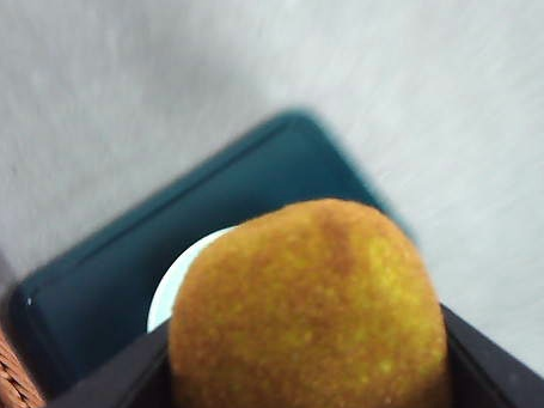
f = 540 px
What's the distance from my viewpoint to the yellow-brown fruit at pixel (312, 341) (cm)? about 8.4 centimetres
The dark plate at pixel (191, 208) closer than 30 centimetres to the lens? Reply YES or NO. NO
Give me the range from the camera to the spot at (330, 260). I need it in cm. about 8.9 centimetres
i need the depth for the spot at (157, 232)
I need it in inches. about 16.5 inches
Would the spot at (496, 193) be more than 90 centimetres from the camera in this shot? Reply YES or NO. NO
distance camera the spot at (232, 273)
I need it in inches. about 3.7 inches
